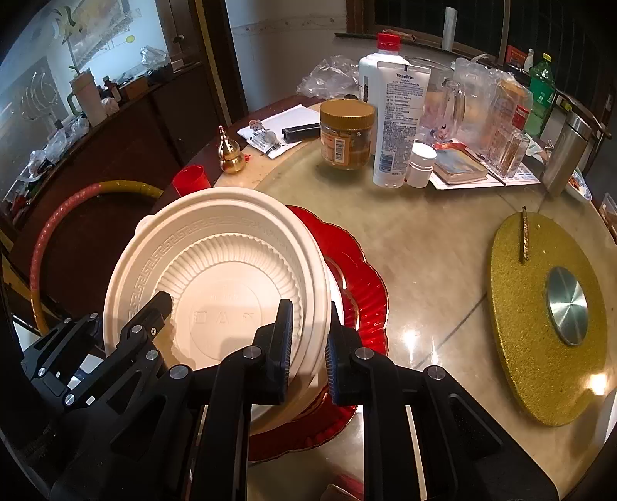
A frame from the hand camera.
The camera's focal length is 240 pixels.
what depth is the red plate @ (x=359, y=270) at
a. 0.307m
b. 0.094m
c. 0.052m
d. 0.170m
d
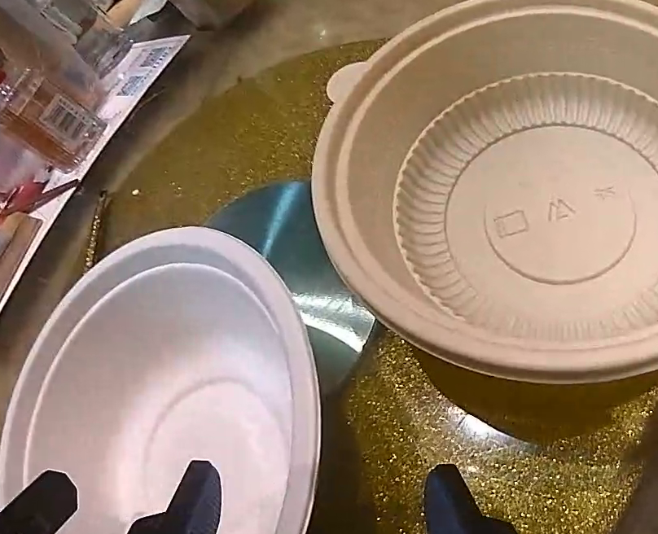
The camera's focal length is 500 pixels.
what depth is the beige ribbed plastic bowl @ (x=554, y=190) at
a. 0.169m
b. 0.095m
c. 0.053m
a
